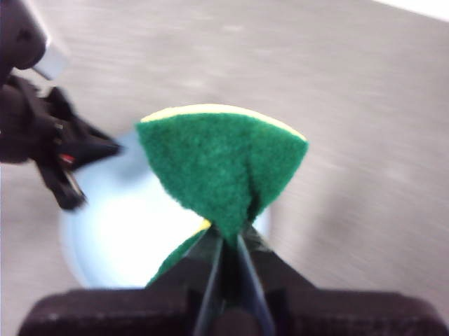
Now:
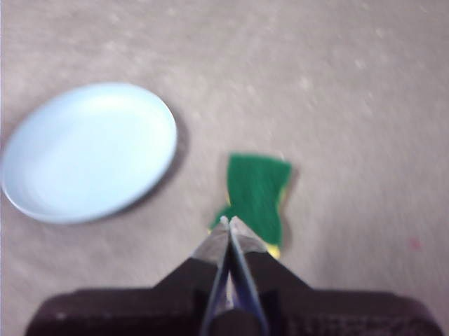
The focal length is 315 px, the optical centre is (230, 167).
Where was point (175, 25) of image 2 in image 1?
[260, 68]
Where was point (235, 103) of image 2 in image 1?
[317, 179]
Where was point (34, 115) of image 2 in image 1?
[111, 158]
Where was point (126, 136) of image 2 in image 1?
hidden
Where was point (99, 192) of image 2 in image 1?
hidden
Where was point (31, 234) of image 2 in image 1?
hidden
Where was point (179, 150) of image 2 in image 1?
hidden
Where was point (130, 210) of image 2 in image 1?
hidden
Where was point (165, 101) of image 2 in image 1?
hidden
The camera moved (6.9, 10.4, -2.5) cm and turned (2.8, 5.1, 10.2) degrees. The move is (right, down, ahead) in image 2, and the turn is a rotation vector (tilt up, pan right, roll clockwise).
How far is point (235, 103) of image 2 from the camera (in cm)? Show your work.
In image 1: (317, 179)
Lens distortion: small
Without the rotation = (317, 179) rotated by (-2.8, -5.1, -10.2) degrees = (290, 181)
Parallax in y = 181 − 103 = 78 px
Pixels from centre = 181 − 167 = 14 px
Depth = (focal length × move down − pixels from centre × move ahead) ÷ parallax = (315 × 10.4 − 14 × (-2.5)) ÷ 78 = (3276 − (-35)) ÷ 78 = 3311 ÷ 78 = 42.4 cm
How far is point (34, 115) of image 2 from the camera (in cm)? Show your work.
In image 1: (111, 158)
Lens distortion: small
Without the rotation = (111, 158) rotated by (-2.8, -5.1, -10.2) degrees = (79, 198)
Parallax in y = 198 − 115 = 83 px
Pixels from centre = 198 − 167 = 31 px
Depth = (focal length × move down − pixels from centre × move ahead) ÷ parallax = (315 × 10.4 − 31 × (-2.5)) ÷ 83 = (3276 − (-77.5)) ÷ 83 = 3353.5 ÷ 83 = 40.4 cm
